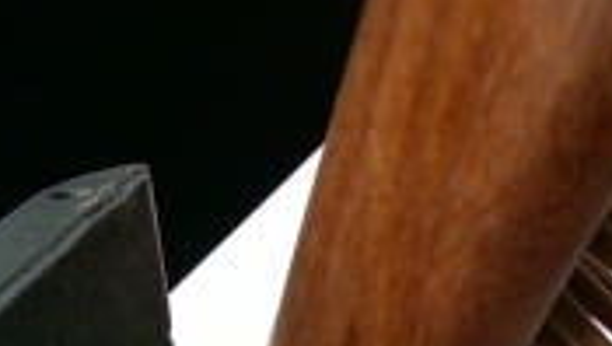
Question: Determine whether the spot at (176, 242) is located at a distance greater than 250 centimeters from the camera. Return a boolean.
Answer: False

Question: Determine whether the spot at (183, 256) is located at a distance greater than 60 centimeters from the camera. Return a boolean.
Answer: True

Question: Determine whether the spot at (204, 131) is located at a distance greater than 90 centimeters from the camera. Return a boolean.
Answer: True

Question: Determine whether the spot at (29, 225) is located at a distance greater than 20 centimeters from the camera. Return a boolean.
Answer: False

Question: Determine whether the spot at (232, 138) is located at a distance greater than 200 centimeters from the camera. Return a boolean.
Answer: False

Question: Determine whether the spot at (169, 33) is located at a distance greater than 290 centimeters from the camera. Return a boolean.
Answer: False

